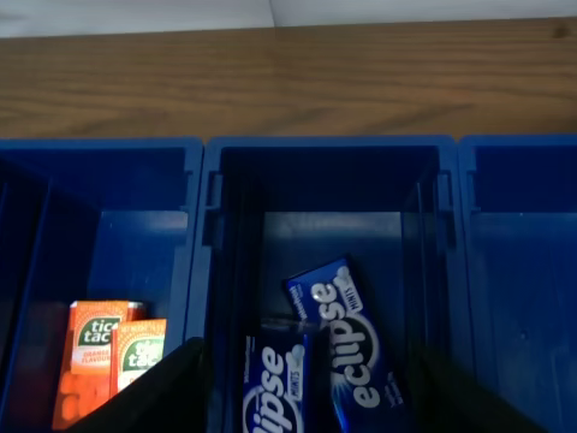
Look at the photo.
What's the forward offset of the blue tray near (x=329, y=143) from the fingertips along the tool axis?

about 0.083 m

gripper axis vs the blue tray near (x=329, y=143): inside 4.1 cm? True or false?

true

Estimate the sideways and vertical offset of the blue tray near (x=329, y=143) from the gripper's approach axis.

0.004 m to the right and 0.025 m up

